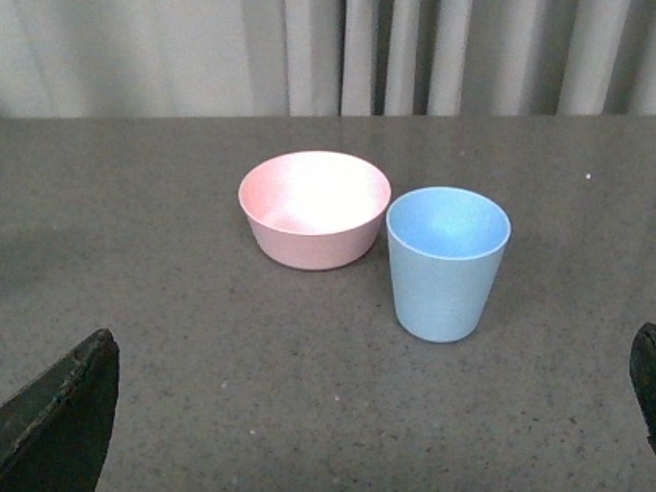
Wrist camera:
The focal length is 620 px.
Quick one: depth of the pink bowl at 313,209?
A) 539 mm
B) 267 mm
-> A)
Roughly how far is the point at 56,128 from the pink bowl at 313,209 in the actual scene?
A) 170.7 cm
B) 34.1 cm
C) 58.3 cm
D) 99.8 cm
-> B)
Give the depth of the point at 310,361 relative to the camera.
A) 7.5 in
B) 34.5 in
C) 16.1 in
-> C)
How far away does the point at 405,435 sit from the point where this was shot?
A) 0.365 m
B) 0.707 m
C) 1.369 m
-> A)
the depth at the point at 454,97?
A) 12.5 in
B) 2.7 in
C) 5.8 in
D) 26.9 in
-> D)
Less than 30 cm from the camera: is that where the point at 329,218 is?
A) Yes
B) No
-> B)
